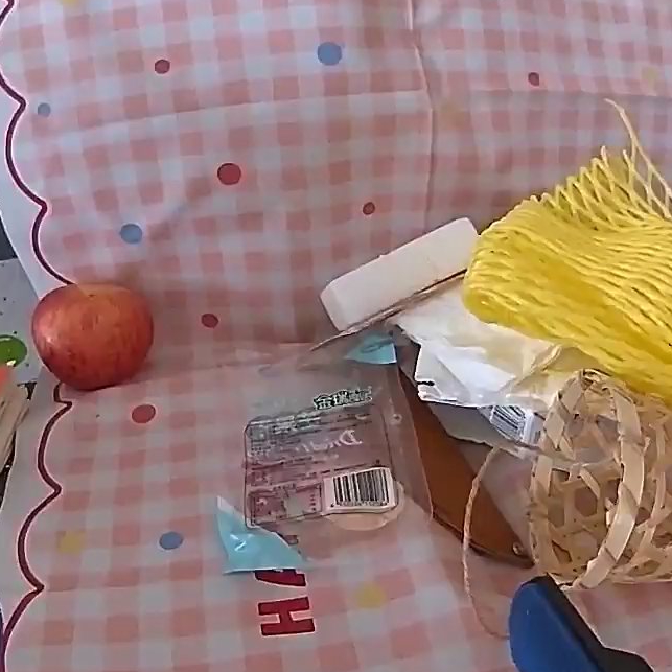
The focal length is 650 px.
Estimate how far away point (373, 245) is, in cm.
43.5
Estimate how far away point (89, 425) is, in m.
0.391
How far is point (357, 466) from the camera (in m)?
0.318
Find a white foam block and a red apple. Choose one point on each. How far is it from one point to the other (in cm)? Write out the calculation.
White foam block: at (399, 281), depth ≈ 38.0 cm
Red apple: at (93, 336), depth ≈ 39.8 cm
Offset across the image ≈ 19.2 cm
Depth offset = 39.8 - 38.0 = 1.8 cm
Straight-line distance = √(offset across the image² + depth offset²) = √(19.2² + 1.8²) = 19.3 cm
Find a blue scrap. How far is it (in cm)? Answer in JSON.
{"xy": [248, 539], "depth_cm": 30.1}
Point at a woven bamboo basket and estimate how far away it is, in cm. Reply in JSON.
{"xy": [666, 501], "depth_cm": 20.8}
